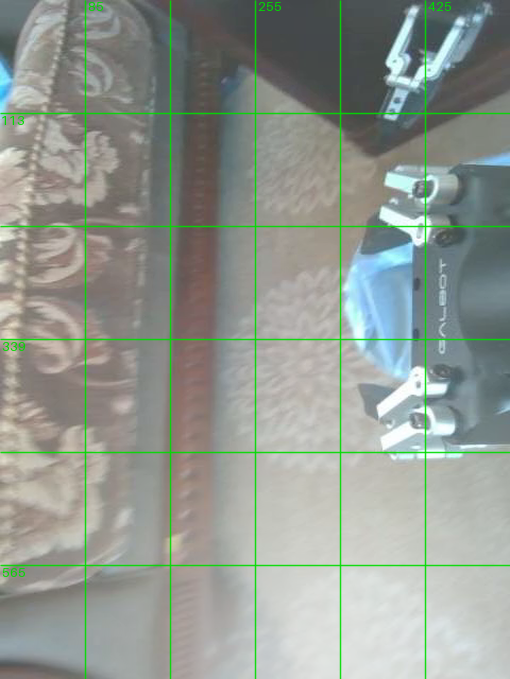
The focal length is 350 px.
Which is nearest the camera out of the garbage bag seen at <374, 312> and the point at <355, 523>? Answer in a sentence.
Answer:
The garbage bag seen at <374, 312> is closer to the camera.
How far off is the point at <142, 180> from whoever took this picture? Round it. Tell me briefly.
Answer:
Roughly 74 centimetres.
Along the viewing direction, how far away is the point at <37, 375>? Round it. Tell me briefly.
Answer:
About 57 centimetres from the camera.
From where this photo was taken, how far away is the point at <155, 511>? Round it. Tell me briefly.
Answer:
Close to 70 centimetres.
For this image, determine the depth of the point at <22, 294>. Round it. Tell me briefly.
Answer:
Around 59 centimetres.
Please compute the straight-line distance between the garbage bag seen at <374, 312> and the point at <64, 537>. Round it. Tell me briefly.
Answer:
Just about 49 centimetres.
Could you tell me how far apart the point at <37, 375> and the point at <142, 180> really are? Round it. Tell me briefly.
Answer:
~44 centimetres
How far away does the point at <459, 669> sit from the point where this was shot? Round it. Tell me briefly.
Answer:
Around 50 centimetres.
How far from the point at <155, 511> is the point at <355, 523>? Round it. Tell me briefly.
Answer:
Somewhere around 30 centimetres.
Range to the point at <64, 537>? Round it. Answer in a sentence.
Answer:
It's 53 centimetres away.
